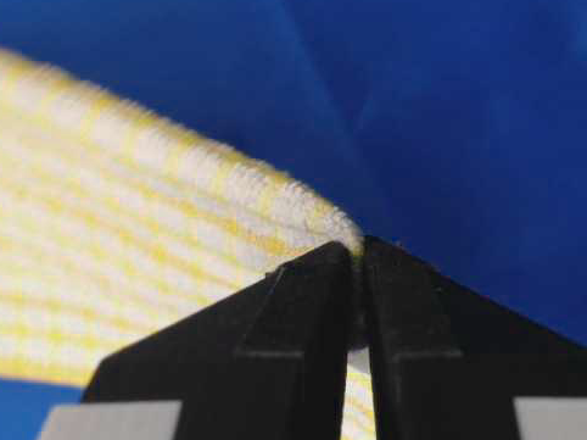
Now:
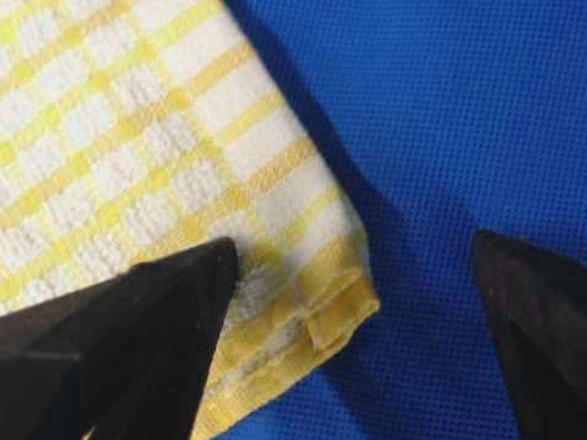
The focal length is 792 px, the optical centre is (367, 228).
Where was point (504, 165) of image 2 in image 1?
[554, 213]
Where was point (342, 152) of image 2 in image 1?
[462, 190]
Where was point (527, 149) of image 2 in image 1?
[569, 207]
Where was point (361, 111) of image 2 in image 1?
[476, 169]
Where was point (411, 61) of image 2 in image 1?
[509, 146]
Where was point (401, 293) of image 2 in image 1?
[484, 272]
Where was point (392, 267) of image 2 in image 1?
[482, 258]
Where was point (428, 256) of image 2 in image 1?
[503, 255]
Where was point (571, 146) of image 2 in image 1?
out of view
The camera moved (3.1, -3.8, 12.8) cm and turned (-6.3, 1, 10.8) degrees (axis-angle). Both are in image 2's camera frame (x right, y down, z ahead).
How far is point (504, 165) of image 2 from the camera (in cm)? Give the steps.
In image 1: (554, 213)
Lens distortion: small
Corrected for the turn = (554, 213) rotated by (6.3, -1, -10.8) degrees = (527, 92)
Shift in y = 92 - 165 = -73 px
Pixels from centre = 92 - 228 = -136 px
Depth = (focal length × move down - pixels from centre × move ahead) / shift = (792 × (-3.8) - (-136) × 12.8) / (-73) = (-3009.6 - (-1740.8)) / (-73) = -1268.8 / (-73) = 17.4 cm
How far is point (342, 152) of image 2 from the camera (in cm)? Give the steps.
In image 1: (462, 190)
Lens distortion: small
Corrected for the turn = (462, 190) rotated by (6.3, -1, -10.8) degrees = (432, 86)
Shift in x = 432 - 342 = 90 px
Pixels from centre = 432 - 367 = 65 px
Depth = (focal length × move right - pixels from centre × move ahead) / shift = (792 × 3.1 - 65 × 12.8) / 90 = (2455.2 - 832) / 90 = 1623.2 / 90 = 18.0 cm
